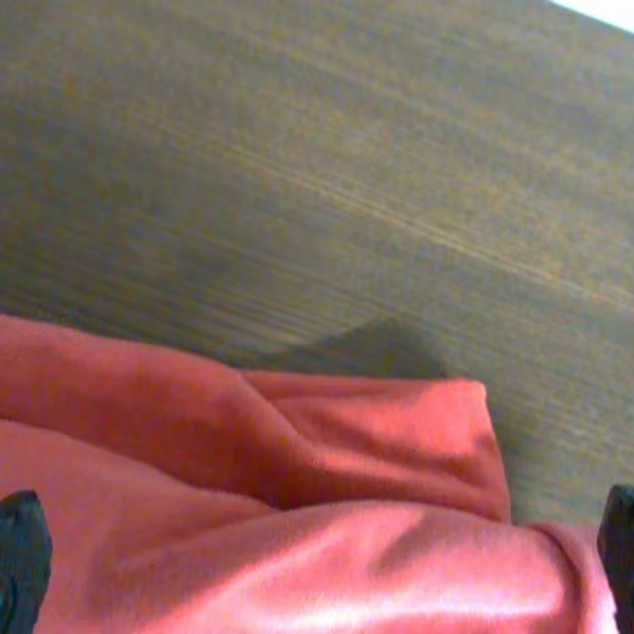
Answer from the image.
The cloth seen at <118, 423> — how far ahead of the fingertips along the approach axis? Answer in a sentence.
The approach depth from the fingertips to the cloth seen at <118, 423> is about 68 millimeters.

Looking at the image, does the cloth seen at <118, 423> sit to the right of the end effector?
no

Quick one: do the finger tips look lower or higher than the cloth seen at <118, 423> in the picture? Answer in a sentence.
In the picture, the finger tips appear lower than the cloth seen at <118, 423>.

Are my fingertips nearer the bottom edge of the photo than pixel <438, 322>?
Yes.

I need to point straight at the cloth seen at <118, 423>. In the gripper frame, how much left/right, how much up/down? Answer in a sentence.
Aligning the claw with the cloth seen at <118, 423> in the gripper's own frame takes 62 millimeters left and 31 millimeters down.

